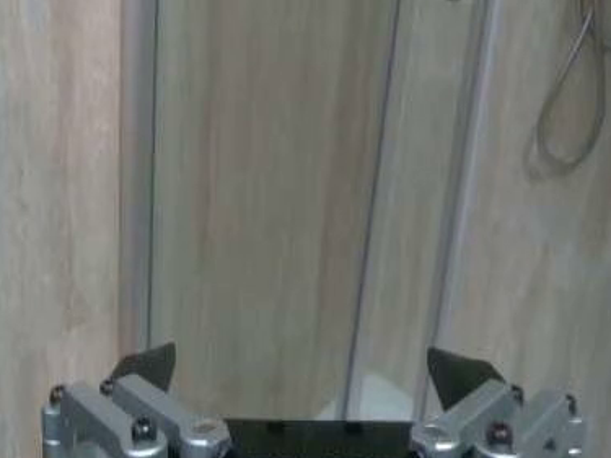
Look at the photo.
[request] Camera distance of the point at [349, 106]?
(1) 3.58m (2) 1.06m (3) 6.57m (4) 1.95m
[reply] 2
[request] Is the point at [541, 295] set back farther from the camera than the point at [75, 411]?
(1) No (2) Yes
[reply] 2
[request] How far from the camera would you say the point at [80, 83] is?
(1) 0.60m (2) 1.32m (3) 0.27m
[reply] 1
